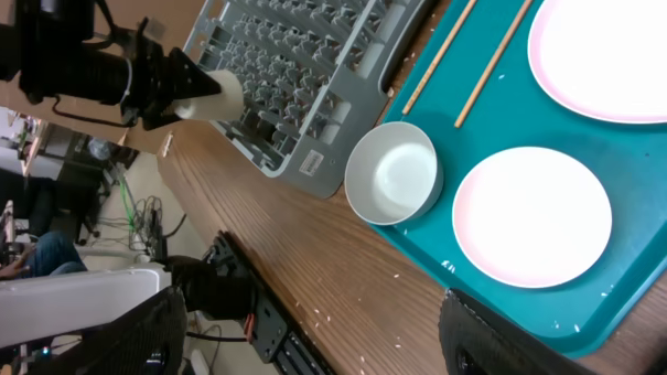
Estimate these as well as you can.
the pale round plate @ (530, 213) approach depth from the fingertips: 8.5 inches
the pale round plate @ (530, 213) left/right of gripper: right
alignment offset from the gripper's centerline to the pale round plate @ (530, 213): 8.0 inches to the right; 3.9 inches down
